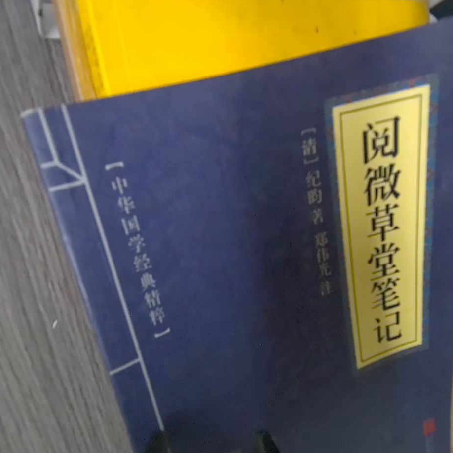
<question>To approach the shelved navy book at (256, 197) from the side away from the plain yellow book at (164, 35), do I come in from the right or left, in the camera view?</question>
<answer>right</answer>
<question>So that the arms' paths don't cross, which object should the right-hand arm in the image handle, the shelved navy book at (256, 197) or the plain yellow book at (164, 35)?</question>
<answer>the shelved navy book</answer>
